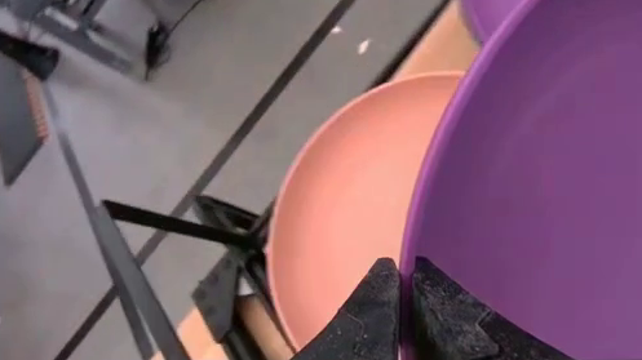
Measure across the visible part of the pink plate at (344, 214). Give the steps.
True size ≈ 18.7 cm
Opposite edges: (295, 347), (389, 83)
Size in pixels = √((389 − 295)² + (347 − 83)²) = 280 px
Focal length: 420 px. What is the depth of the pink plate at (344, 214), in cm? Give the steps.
Depth = focal length × true size / size in pixels = 420 × 18.7 / 280 = 28.1 cm
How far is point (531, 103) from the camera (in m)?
0.112
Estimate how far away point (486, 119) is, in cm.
10.8
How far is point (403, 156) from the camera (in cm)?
29.7
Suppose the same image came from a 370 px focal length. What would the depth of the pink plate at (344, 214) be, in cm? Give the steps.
Depth = focal length × true size / size in pixels = 370 × 18.7 / 280 = 24.7 cm
